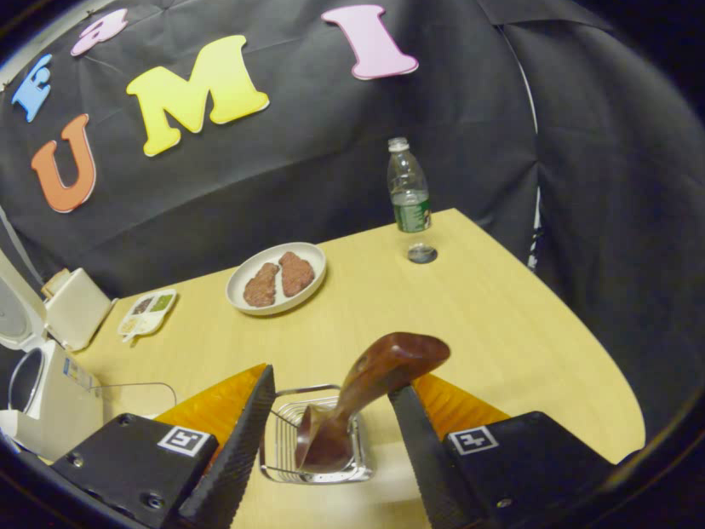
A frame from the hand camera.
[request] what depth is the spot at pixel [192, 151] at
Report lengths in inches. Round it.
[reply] 21in, roughly.
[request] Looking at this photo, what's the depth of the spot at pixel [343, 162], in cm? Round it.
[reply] Close to 61cm.
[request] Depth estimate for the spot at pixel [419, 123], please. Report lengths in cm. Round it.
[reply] Its depth is about 59cm.
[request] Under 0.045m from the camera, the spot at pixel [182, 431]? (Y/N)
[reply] N
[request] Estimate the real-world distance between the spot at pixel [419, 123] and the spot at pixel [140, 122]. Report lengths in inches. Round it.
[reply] Around 29in.
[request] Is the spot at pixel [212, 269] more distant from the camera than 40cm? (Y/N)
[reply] Y
